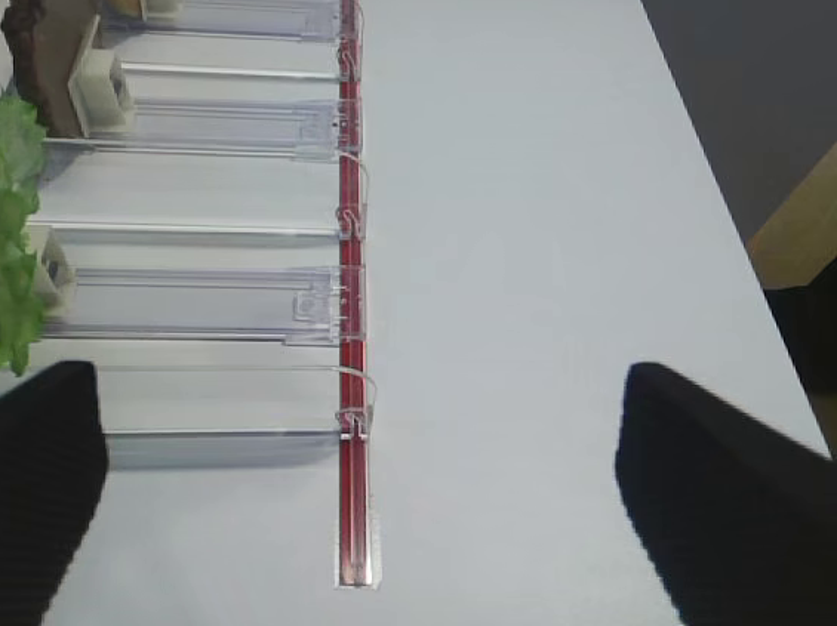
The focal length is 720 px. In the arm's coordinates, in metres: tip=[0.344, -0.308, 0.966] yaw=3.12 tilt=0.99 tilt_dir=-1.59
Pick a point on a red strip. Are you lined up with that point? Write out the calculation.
Red strip: pixel (351, 360)
Where the gripper would land if lowered vertically: (359, 593)
Gap right in the picture ≈ -0.004 m
Gap up in the picture ≈ 0.094 m
Picture right, in the arm's axes = (cos(yaw), sin(yaw)) = (cos(3.12), sin(3.12)) = (-1.000, 0.022)
Picture up, in the arm's axes = (-sin(yaw), cos(yaw)) = (-0.022, -1.000)
Move = gap right × picture right + gap up × picture up = -0.004 × (-1.000, 0.022) + 0.094 × (-0.022, -1.000) = (0.002, -0.094) m
Goal = tip + move = (0.344, -0.308) + (0.002, -0.094) = (0.346, -0.402) m
Length of the move = √(0.002² + (-0.094)²) = 0.094 m
Lined up (within 0.02 m)? 0.094 ≥ 0.02, so no
